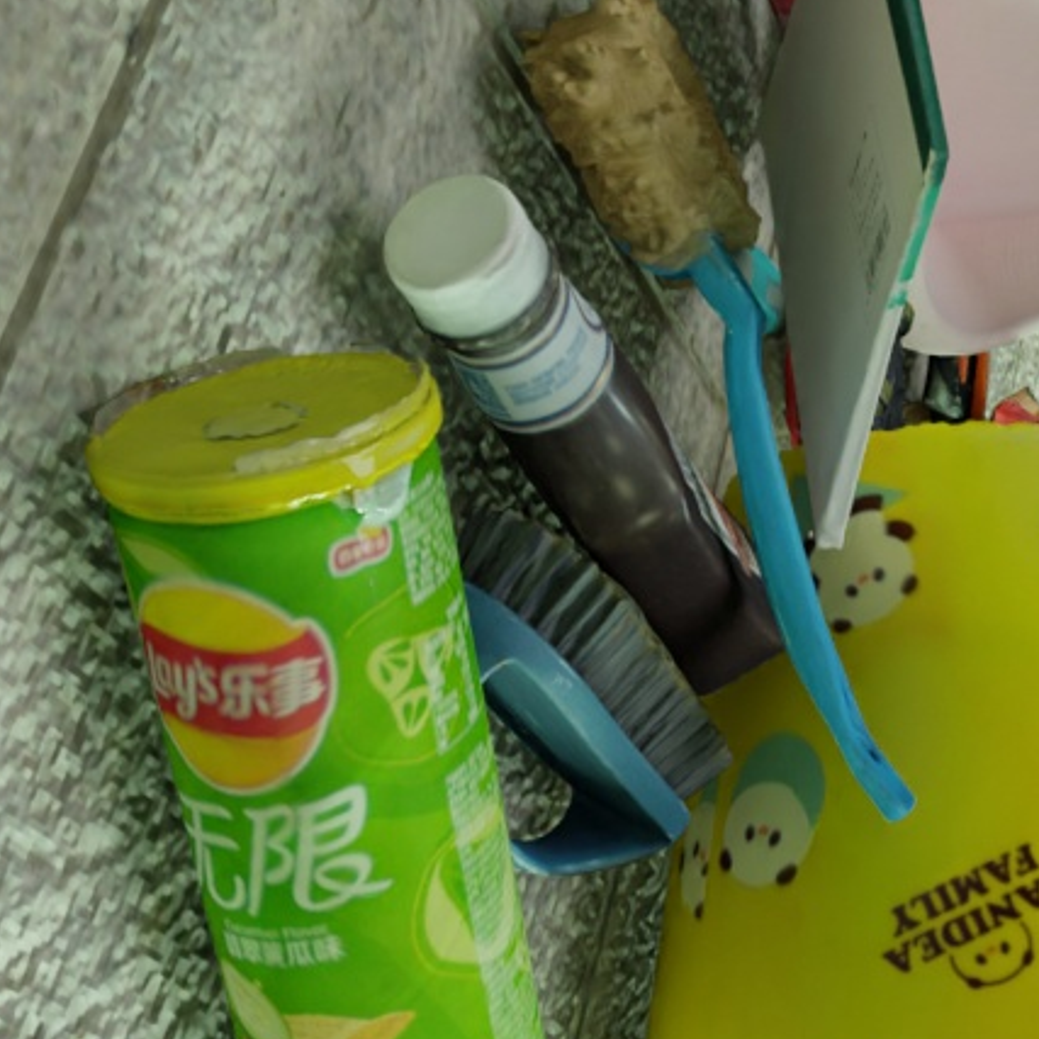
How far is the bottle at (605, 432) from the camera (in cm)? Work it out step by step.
Endpoints: (421, 191), (750, 672)
Real size ≈ 15.9 cm
Size in the image = √((750 − 421)² + (672 − 191)²) = 583 px
Focal length ≈ 2230 px
Depth = focal length × real size ÷ size in the image = 2230 × 15.9 ÷ 583 = 60.8 cm
